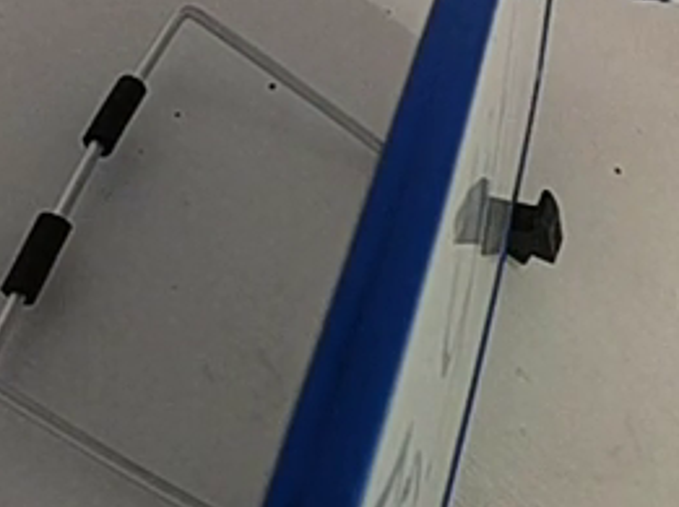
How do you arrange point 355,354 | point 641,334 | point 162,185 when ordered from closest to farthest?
1. point 355,354
2. point 162,185
3. point 641,334

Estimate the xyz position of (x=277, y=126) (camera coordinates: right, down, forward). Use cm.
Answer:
(-2.3, -4.7, 32.6)

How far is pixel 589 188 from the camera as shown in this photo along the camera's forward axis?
0.40 meters

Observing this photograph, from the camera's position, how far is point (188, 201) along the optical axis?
0.29m

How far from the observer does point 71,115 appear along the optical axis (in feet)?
0.94

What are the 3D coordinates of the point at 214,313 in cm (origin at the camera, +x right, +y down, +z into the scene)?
(-4.0, 1.9, 28.1)

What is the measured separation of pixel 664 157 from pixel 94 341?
1.037ft

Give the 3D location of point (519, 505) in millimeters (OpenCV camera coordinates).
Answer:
(65, 90, 305)

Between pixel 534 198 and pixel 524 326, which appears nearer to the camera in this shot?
pixel 524 326

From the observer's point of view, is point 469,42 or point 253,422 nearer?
point 469,42

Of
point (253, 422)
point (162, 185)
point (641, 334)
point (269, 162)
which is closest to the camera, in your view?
point (253, 422)

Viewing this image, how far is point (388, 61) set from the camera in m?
0.37

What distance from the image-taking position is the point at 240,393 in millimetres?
273

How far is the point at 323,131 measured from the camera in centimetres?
33.6

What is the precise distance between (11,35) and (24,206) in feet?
0.22

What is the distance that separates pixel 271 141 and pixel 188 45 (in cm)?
4.9

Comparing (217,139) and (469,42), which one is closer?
(469,42)

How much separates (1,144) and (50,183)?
0.02 m

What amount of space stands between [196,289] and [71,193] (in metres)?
0.05

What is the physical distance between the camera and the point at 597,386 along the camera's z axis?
1.144ft

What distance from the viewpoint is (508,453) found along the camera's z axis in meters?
0.31

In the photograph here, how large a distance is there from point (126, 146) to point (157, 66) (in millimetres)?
38

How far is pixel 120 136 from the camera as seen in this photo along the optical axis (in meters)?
0.28
